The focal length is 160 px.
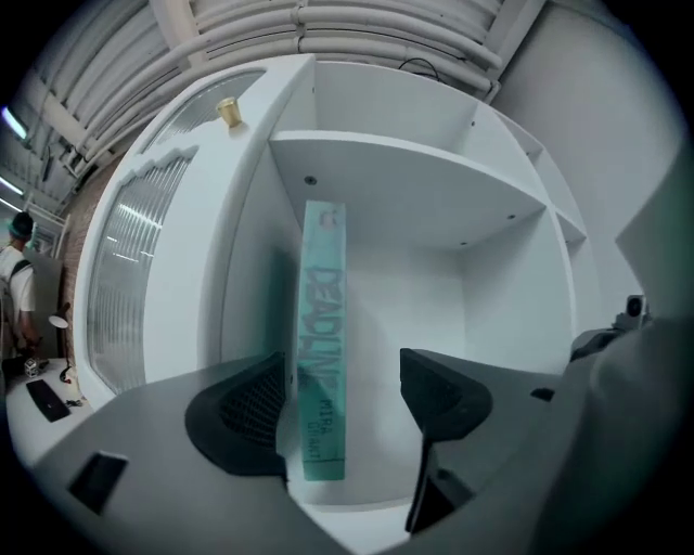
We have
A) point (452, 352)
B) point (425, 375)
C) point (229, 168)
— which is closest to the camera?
point (425, 375)

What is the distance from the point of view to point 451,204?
7.62 inches

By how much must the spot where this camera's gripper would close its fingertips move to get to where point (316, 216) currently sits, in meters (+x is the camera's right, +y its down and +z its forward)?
(-0.033, -0.102, 0.016)

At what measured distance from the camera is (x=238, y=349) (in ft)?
0.321

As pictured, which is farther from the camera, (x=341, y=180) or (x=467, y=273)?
(x=467, y=273)

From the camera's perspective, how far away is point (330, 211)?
12.9cm

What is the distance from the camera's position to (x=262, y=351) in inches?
5.63

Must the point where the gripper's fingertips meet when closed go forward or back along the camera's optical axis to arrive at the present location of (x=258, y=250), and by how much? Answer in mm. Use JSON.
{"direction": "forward", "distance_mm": 21}

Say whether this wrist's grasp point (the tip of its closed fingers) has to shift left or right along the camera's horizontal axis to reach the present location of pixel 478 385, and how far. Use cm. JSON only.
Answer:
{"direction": "right", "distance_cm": 3.2}

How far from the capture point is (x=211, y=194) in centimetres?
7.6

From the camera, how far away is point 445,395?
0.047m

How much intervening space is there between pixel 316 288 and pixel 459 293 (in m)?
0.382

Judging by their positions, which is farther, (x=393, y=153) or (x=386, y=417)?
(x=386, y=417)

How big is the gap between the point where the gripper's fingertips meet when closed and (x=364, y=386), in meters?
0.254

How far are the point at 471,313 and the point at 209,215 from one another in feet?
1.528

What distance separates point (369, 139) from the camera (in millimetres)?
121

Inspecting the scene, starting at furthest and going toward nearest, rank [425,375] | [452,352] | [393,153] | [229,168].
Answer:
1. [452,352]
2. [393,153]
3. [229,168]
4. [425,375]

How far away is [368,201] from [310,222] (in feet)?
0.370

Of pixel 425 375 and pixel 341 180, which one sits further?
pixel 341 180

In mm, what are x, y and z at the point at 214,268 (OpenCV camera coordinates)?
(-74, -4, 76)

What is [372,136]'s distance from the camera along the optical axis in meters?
0.121

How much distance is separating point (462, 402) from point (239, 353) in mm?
133

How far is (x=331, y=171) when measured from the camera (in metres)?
0.156

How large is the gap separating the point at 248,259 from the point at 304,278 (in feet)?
0.157

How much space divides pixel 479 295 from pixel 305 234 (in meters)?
0.384

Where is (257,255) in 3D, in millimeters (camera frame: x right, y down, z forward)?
(-77, -18, 130)

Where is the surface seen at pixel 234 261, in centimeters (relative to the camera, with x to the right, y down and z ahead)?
(-7.5, -1.0, 9.7)
